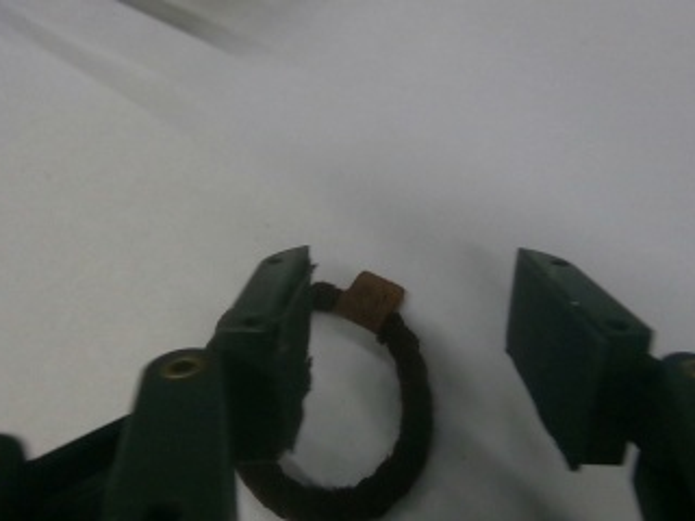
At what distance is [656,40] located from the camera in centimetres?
17.4

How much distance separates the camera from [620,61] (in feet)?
0.56

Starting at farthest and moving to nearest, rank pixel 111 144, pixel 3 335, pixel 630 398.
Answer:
1. pixel 111 144
2. pixel 3 335
3. pixel 630 398

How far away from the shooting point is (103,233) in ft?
0.53

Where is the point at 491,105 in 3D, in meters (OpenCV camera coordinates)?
(0.052, -0.056, 0.168)

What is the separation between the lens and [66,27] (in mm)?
219

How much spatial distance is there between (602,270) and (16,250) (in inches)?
7.36

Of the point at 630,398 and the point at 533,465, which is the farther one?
the point at 533,465

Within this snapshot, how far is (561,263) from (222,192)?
114 mm

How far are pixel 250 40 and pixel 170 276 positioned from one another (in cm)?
11.1

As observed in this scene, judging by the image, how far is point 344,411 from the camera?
12.4 centimetres

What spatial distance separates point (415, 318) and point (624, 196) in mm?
77

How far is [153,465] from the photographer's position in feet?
0.17

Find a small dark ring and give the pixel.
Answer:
(383,424)

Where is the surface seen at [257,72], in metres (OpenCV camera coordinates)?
(-0.036, -0.075, 0.190)

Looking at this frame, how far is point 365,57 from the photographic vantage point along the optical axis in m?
0.19

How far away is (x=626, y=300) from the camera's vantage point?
128 millimetres

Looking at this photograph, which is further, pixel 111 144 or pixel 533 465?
pixel 111 144
